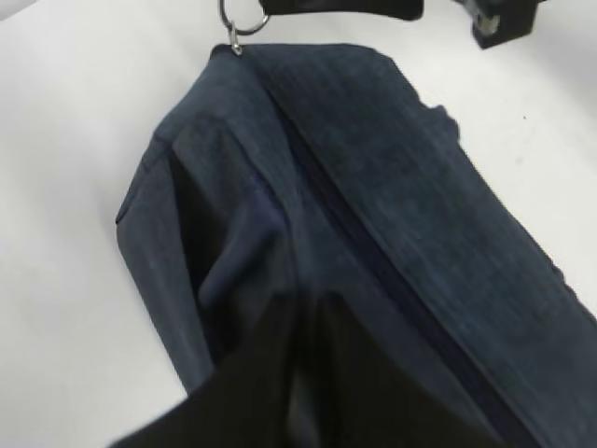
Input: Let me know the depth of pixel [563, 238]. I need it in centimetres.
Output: 30.9
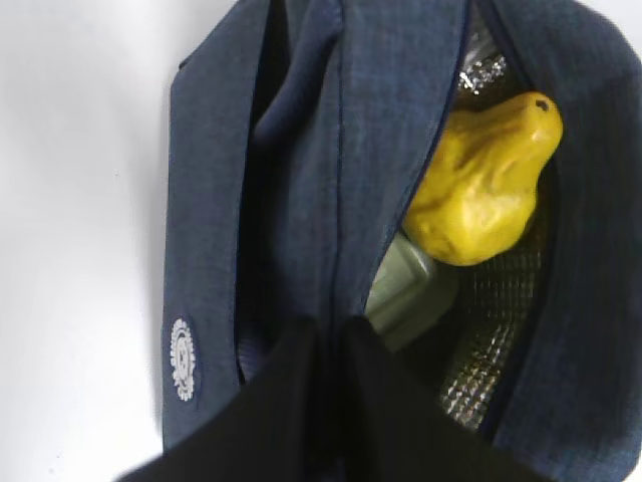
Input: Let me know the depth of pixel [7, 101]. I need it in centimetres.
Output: 29.9
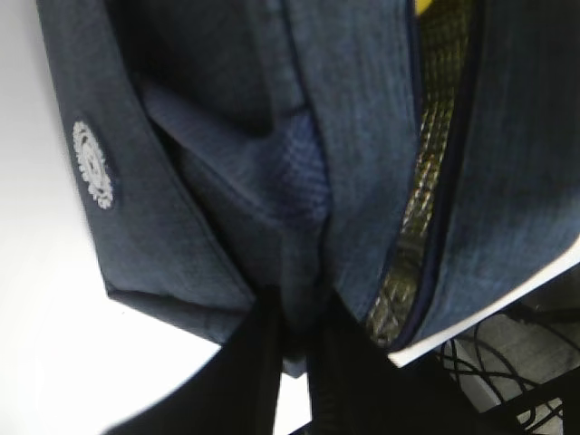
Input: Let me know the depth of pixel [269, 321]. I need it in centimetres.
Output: 9.5
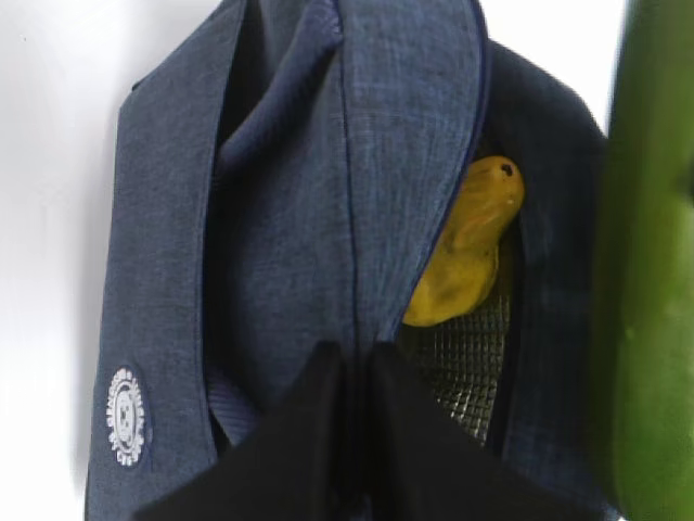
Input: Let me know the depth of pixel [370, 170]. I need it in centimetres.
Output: 11.3
